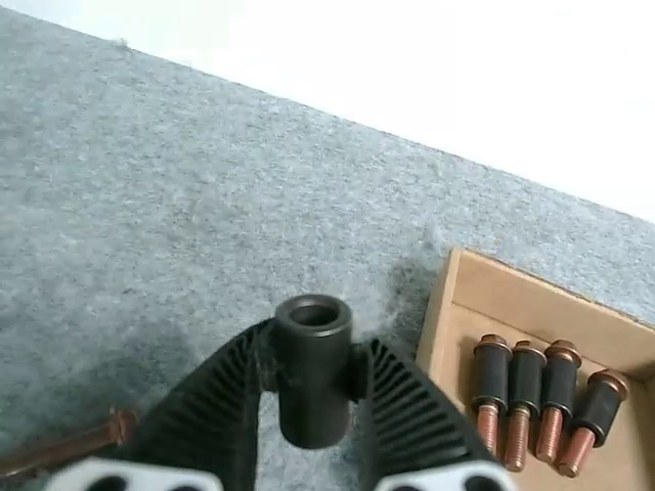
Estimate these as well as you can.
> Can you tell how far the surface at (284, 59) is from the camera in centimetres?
Somewhere near 41.9 centimetres.
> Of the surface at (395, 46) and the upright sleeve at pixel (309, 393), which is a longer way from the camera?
The surface at (395, 46) is farther.
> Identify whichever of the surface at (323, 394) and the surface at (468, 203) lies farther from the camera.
Looks like the surface at (468, 203).
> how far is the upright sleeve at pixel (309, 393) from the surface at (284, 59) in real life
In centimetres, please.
Looks like 36.8 centimetres.
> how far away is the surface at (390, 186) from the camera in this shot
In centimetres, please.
Its depth is about 37.4 centimetres.
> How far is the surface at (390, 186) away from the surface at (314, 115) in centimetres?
Just about 11.3 centimetres.
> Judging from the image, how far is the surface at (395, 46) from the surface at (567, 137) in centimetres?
Best guess: 17.8 centimetres.
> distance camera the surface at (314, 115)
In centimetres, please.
Close to 43.0 centimetres.
